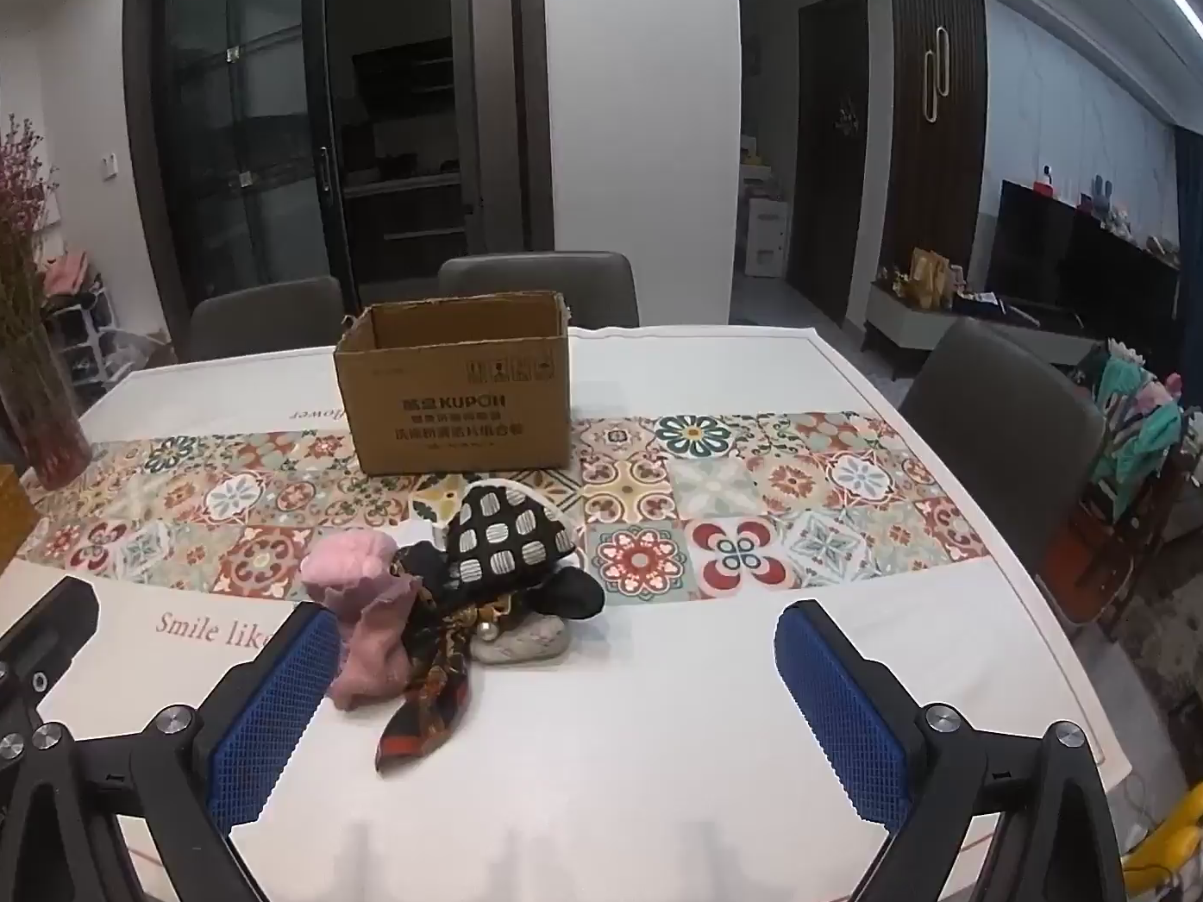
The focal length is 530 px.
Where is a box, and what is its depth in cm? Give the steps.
Position in the image: (460, 383)
Opposite edges: (340, 390), (568, 378)
Span in the image = sqrt((568 - 340)^2 + (390 - 378)^2) = 228 px
Actual span: about 22.8 cm
Distance from the camera = focal length * actual span / span in the image = 530 * 22.8 / 228 = 53.0 cm
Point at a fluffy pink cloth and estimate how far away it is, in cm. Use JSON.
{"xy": [345, 570], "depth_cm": 37.3}
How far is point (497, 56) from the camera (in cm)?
140.0
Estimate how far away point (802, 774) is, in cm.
28.1
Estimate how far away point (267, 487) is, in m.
0.559
